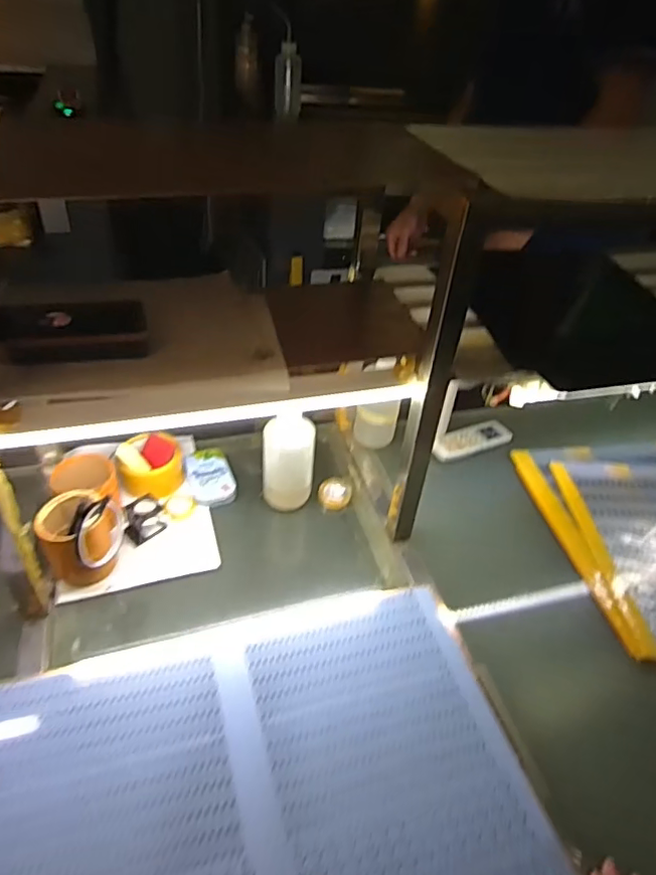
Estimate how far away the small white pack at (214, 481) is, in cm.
91.9
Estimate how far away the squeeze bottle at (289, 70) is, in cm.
161.5
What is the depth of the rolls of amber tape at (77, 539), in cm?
76.4
